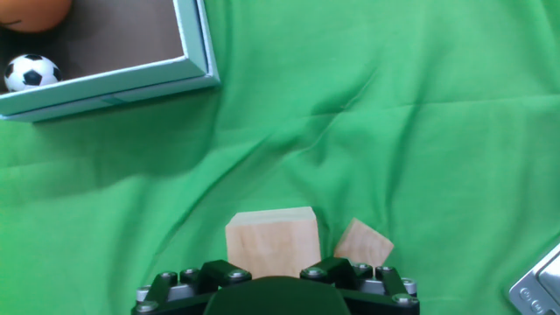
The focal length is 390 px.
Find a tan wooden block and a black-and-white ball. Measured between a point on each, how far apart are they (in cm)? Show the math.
Tan wooden block: at (364, 246), depth ≈ 27.9 cm
Black-and-white ball: at (31, 73), depth ≈ 27.1 cm
Gap across the image ≈ 25.9 cm
Depth gap = 27.9 - 27.1 = 0.8 cm
Distance = √(gap across the image² + depth gap²) = √(25.9² + 0.8²) = 25.9 cm
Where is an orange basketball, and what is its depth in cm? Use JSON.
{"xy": [28, 16], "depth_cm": 26.1}
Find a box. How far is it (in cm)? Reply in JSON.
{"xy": [129, 47], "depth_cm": 30.4}
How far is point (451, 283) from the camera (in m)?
0.306
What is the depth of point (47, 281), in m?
0.306
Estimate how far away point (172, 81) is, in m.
0.271
